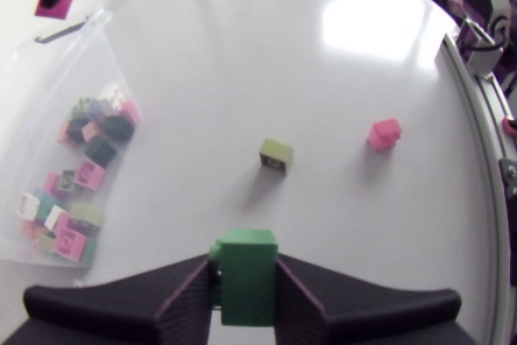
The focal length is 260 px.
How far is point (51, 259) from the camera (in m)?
0.21
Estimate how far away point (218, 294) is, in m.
0.09
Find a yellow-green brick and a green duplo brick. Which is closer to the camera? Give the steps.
Yellow-green brick: pixel (276, 155), depth ≈ 26.3 cm
Green duplo brick: pixel (243, 283), depth ≈ 8.5 cm
Comparison: 8.5 < 26.3
Answer: green duplo brick
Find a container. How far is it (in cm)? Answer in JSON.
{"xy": [34, 132], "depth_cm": 15.7}
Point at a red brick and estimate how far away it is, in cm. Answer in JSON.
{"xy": [382, 135], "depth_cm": 25.5}
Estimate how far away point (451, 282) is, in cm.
20.9
